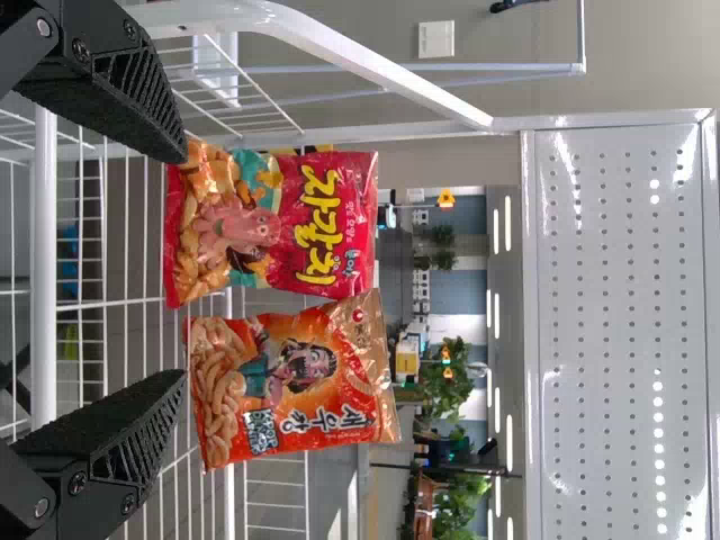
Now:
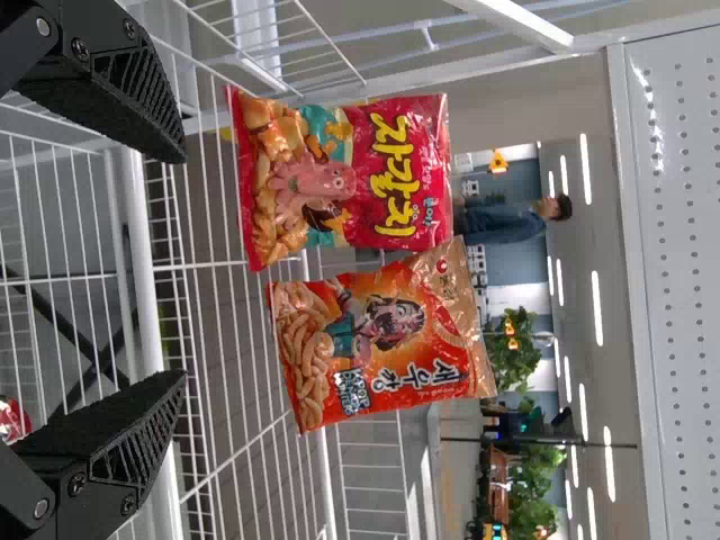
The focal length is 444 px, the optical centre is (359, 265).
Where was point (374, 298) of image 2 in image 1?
[289, 342]
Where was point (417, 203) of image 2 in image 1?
[339, 254]
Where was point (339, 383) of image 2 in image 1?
[248, 422]
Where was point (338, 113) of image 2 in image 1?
[270, 161]
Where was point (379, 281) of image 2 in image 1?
[296, 326]
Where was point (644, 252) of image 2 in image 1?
[539, 318]
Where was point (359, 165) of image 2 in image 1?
[285, 215]
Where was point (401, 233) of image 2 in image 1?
[321, 281]
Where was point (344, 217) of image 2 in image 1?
[267, 261]
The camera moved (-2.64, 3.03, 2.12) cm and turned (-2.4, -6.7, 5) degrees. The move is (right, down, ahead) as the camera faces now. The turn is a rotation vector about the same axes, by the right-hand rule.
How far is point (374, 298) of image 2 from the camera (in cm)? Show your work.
Same point in image 1: (289, 342)
Lens distortion: small
With the camera's turn undone = (289, 342) rotated by (2.4, 6.7, -5) degrees = (348, 326)
Parallax in y = 326 - 298 = 28 px
Pixels from centre = 326 - 265 = 61 px
Depth = (focal length * move down - pixels from centre * move ahead) / parallax = (444 * 3.03 - 61 * 2.12) / 28 = (1345.32 - 129.32) / 28 = 1216 / 28 = 43.4 cm
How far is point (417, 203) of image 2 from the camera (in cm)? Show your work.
Same point in image 1: (339, 254)
Lens distortion: small
With the camera's turn undone = (339, 254) rotated by (2.4, 6.7, -5) degrees = (389, 235)
Parallax in y = 235 - 203 = 32 px
Pixels from centre = 235 - 265 = -30 px
Depth = (focal length * move down - pixels from centre * move ahead) / parallax = (444 * 3.03 - (-30) * 2.12) / 32 = (1345.32 - (-63.6)) / 32 = 1408.92 / 32 = 44.0 cm
